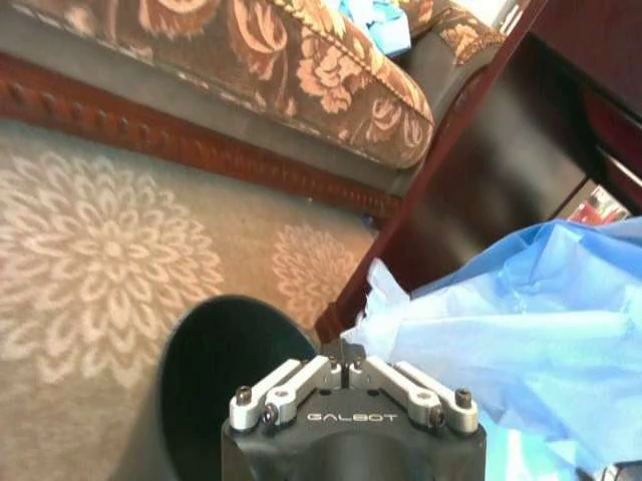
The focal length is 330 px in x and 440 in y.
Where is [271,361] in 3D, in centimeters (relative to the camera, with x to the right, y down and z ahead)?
(-7.5, 12.2, 45.0)

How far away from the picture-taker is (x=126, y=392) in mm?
516

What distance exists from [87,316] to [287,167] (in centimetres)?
57.2

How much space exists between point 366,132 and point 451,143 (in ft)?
1.085

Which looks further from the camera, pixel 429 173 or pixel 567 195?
pixel 567 195

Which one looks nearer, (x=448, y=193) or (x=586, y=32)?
(x=586, y=32)

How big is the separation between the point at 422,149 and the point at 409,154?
6.7cm

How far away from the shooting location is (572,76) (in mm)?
546

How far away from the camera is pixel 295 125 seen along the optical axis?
2.606 ft

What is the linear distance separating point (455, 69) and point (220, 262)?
3.119 ft

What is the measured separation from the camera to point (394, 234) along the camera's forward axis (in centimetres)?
73.3

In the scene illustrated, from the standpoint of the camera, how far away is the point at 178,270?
2.293 ft

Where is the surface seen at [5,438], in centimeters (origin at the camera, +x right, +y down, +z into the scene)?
(-40.1, 18.3, 40.7)

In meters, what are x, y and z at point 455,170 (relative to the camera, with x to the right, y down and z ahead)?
(0.279, -0.117, 0.701)

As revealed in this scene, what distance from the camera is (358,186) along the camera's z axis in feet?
3.925

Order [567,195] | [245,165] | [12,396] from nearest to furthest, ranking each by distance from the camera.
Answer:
[12,396] → [245,165] → [567,195]

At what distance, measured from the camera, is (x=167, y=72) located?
595 millimetres

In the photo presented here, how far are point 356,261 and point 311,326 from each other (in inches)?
15.32

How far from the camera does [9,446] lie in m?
0.406

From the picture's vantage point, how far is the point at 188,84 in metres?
0.689

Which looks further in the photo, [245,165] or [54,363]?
[245,165]

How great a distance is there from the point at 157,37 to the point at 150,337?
392 millimetres

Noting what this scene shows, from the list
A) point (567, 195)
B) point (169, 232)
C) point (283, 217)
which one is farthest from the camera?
point (567, 195)
